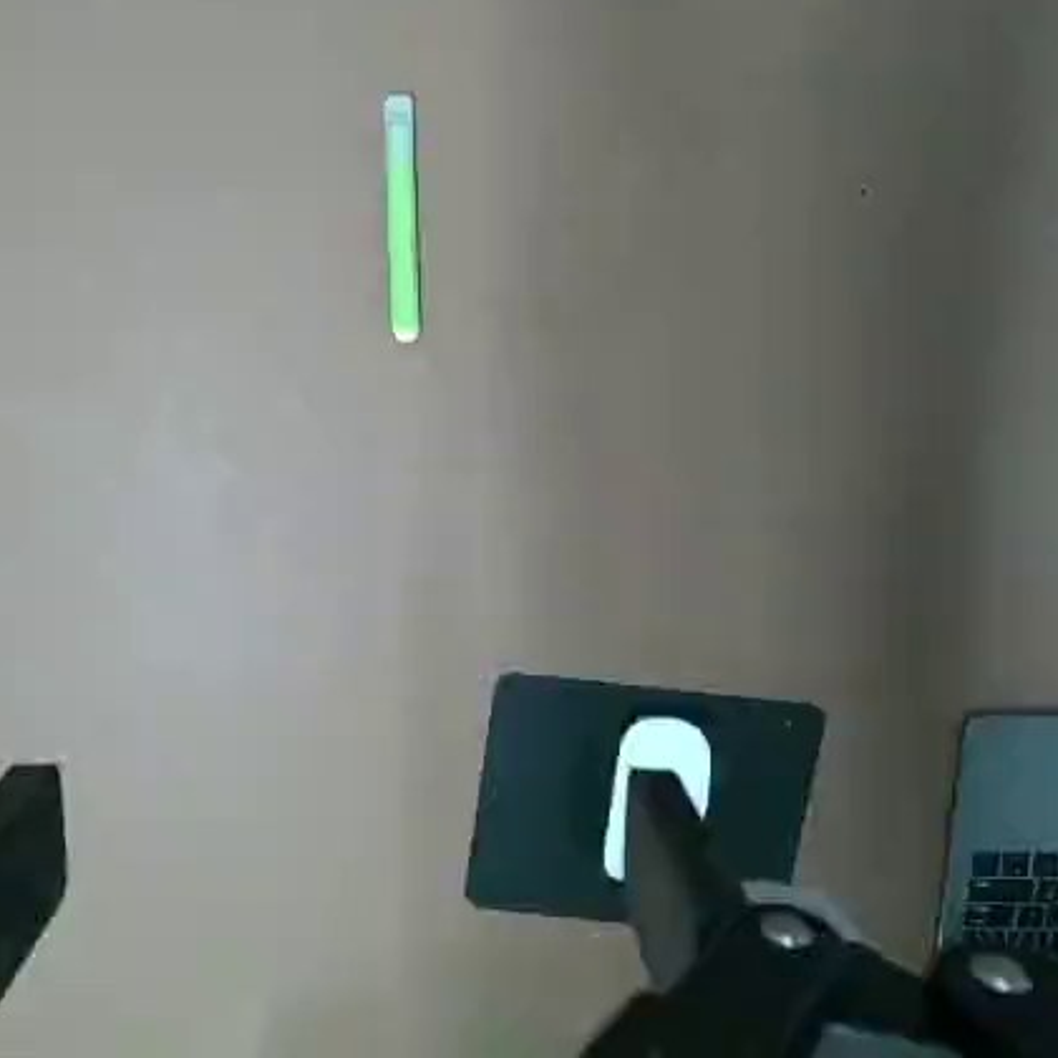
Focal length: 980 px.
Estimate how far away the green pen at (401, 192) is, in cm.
54.2
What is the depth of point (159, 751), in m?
0.609
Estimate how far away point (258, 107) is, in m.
0.539
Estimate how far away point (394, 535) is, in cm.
58.4
